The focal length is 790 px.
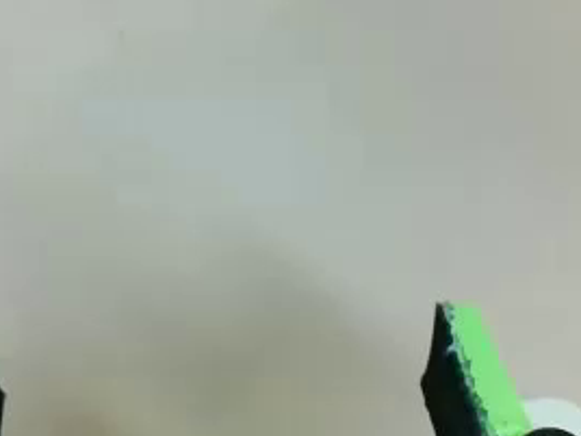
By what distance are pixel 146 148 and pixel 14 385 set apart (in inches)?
3.38

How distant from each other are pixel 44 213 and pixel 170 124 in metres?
0.049

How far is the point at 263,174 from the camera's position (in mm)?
253

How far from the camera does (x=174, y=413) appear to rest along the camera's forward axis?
9.59 inches

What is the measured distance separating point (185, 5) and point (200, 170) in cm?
5.5

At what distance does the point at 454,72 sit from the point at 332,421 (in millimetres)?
127

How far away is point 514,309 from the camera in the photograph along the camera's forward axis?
0.272 metres

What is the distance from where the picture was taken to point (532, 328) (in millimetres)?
273

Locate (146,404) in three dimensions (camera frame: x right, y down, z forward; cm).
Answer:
(-4.4, 5.9, 24.2)

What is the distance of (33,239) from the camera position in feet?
0.771

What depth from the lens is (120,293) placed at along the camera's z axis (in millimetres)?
241

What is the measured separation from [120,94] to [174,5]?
1.38 inches

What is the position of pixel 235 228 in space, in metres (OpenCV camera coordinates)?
(-0.017, 0.004, 0.250)

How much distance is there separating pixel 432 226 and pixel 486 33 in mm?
73

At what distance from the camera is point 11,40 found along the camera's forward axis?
236 mm

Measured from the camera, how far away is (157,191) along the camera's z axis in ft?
0.804

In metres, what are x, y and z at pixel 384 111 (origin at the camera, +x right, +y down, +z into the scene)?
(0.032, -0.036, 0.264)

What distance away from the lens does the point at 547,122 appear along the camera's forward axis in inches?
10.97
